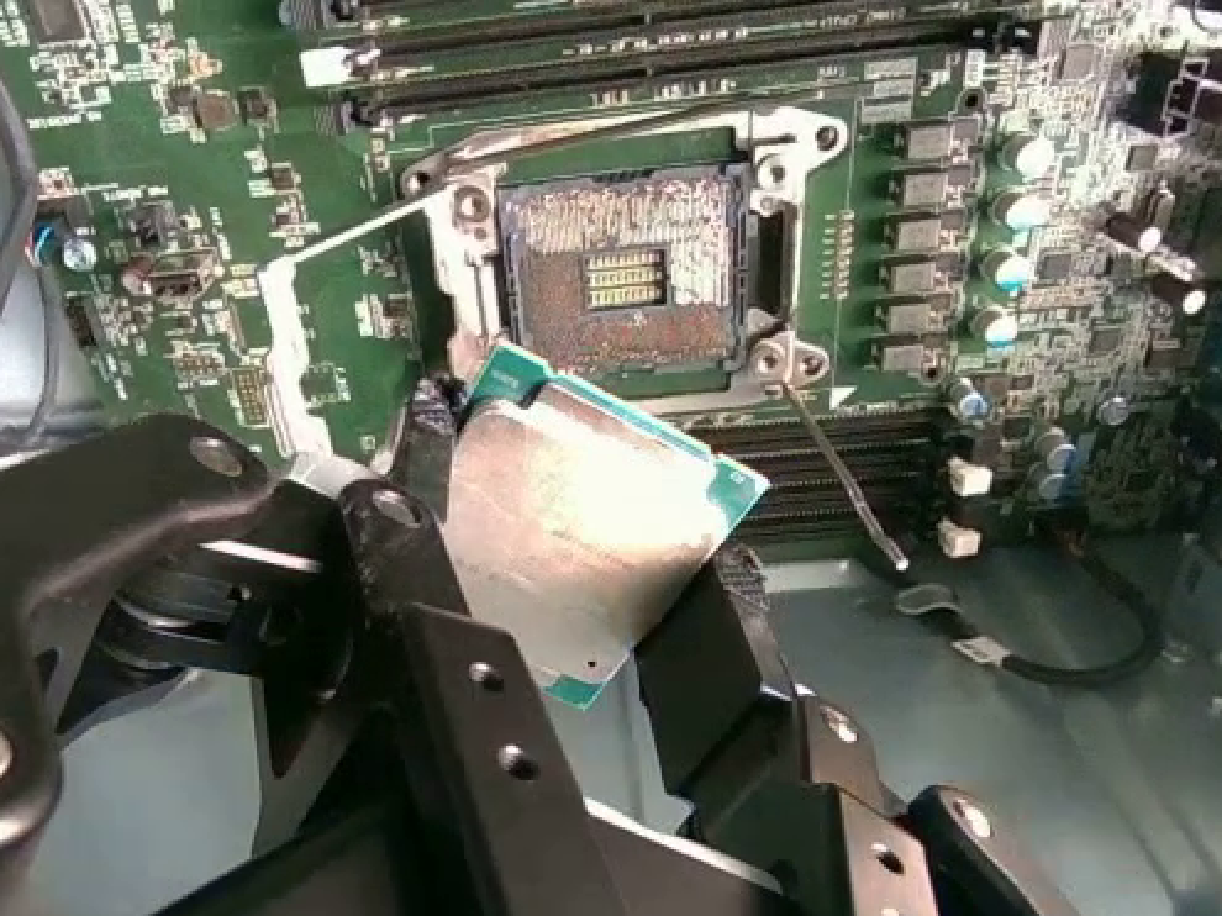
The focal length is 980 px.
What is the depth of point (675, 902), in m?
0.08
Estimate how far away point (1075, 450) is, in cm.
26.0
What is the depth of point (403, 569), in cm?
10.5
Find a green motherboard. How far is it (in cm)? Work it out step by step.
Position in the image: (907, 211)
Opposite edges: (60, 265), (1198, 265)
Size in the image = 1198 - 60 = 1138 px
Physical size: about 28.0 cm
Distance from the camera = focal length * physical size / size in the image = 980 * 28.0 / 1138 = 24.1 cm
